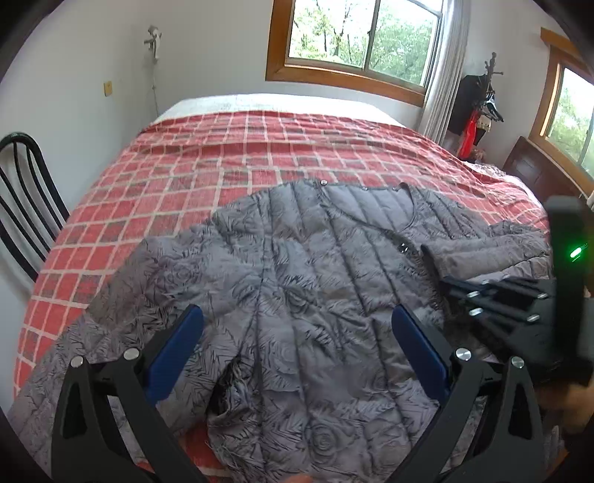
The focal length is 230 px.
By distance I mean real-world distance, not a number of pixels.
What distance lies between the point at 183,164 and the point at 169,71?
4.845 ft

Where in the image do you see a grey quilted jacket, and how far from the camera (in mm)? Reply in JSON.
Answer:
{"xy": [297, 268], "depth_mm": 223}

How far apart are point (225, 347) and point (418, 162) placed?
560mm

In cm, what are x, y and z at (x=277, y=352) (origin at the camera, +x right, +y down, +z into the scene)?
(-1.6, 8.3, 16.0)

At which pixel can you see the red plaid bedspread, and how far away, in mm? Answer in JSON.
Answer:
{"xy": [230, 149], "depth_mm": 419}

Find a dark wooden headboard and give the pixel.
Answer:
(535, 175)

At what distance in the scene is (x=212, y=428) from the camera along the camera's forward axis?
0.11 metres

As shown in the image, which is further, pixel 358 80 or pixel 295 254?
pixel 358 80

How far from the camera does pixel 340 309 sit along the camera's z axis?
7.64 inches

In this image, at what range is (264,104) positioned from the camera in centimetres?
72.6

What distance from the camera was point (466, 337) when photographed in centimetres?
17.0

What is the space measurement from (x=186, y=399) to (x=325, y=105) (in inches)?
37.84

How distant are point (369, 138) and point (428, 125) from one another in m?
1.72

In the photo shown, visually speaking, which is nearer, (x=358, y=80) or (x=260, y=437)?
(x=260, y=437)

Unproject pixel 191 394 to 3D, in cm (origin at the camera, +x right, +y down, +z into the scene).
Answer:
(-7.6, 10.7, 12.3)

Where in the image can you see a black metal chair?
[22, 208]

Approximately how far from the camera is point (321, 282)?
0.21 m

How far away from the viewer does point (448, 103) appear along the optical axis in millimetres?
1462

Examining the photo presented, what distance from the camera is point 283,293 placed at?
0.659 ft

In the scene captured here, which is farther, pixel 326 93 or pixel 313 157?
pixel 326 93

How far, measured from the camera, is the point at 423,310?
0.20m
